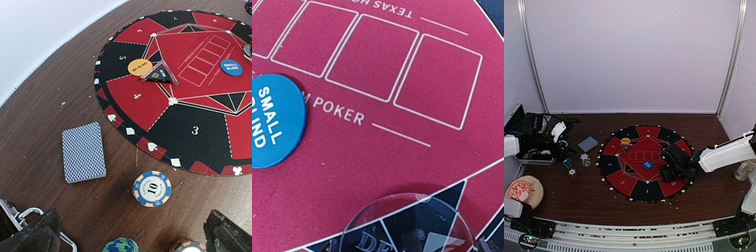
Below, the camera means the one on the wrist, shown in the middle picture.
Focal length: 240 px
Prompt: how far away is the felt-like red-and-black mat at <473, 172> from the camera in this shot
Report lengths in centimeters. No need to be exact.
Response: 10 cm

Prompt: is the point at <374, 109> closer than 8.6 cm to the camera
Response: Nope

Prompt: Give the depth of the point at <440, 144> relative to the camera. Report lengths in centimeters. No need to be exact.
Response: 11 cm

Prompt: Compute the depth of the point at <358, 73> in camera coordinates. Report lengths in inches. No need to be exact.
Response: 5 in

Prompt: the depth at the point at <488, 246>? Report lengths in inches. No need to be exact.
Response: 3 in

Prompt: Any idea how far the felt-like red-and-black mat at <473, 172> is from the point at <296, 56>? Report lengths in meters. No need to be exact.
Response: 0.11 m

